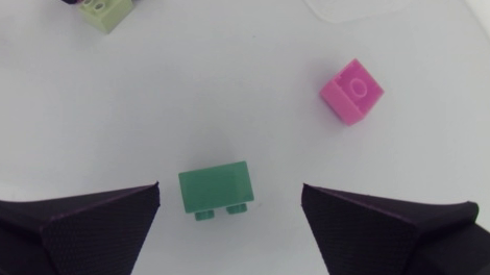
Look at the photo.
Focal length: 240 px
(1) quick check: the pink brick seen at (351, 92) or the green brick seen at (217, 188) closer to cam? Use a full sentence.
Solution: Depth-wise, of the pink brick seen at (351, 92) and the green brick seen at (217, 188), the nearer is the green brick.
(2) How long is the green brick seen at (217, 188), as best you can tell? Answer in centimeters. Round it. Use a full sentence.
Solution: Measured end to end, the green brick seen at (217, 188) is approximately 3 cm.
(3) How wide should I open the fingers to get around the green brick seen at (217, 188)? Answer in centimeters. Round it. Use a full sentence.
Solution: The real-world width of the green brick seen at (217, 188) is close to 2 cm.
